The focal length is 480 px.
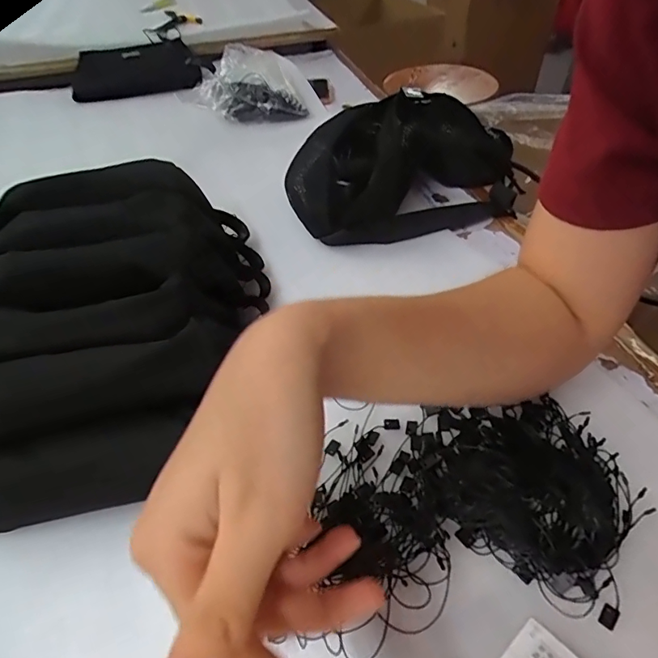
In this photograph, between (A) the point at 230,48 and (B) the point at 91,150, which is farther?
(B) the point at 91,150

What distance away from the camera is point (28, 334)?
293 mm

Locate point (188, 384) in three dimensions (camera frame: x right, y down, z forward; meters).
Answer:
(-0.085, 0.034, 0.288)

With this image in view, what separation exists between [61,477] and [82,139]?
689mm

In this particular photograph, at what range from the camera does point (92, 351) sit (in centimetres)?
28.7

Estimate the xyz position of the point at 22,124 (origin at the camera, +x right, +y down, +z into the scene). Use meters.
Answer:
(-0.476, -0.318, 0.740)

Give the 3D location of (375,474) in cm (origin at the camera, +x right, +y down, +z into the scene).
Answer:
(2.9, 9.1, 29.7)

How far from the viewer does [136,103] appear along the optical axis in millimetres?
711

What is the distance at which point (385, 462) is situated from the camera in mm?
302

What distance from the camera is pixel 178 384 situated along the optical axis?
11.30 inches

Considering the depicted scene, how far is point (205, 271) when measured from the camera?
343mm

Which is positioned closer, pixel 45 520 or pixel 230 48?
pixel 45 520

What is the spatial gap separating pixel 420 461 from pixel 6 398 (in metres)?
0.243

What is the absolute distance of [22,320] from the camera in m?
0.296

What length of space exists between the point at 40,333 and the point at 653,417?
1.322 feet

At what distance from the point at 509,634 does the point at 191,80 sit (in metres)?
0.787

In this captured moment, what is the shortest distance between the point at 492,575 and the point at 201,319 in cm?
22.2

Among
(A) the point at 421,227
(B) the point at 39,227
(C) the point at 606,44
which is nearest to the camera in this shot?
(C) the point at 606,44

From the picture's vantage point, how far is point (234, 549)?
13.8cm

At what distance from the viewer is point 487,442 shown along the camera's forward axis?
0.299 meters

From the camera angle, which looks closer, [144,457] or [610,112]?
[610,112]

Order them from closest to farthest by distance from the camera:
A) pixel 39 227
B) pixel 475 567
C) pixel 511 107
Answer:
pixel 475 567 < pixel 39 227 < pixel 511 107

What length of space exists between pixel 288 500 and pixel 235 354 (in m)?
0.062
